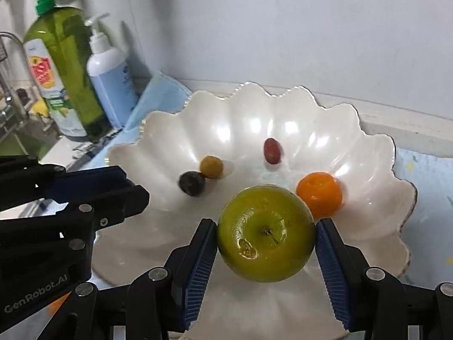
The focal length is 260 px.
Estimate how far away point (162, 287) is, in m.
0.070
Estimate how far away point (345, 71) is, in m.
0.275
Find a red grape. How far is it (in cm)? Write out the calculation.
Position in the image: (273, 151)
Opposite edges: (272, 138), (272, 164)
Apparent size = 164 − 138 = 26 px
Actual size ≈ 3.1 cm
Depth = focal length × actual size / apparent size = 260 × 3.1 / 26 = 31.0 cm
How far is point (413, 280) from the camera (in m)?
0.188
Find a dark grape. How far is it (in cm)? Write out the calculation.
Position in the image: (192, 183)
Opposite edges: (183, 173), (202, 193)
Apparent size = √((202 − 183)² + (193 − 173)²) = 28 px
Actual size ≈ 2.8 cm
Depth = focal length × actual size / apparent size = 260 × 2.8 / 28 = 26.0 cm
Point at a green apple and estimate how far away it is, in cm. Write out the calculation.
Position in the image: (267, 239)
Opposite edges: (229, 200), (302, 268)
Apparent size = √((302 − 229)² + (268 − 200)²) = 100 px
Actual size ≈ 4.4 cm
Depth = focal length × actual size / apparent size = 260 × 4.4 / 100 = 11.4 cm
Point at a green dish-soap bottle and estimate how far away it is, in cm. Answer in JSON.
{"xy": [60, 66], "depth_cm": 26.3}
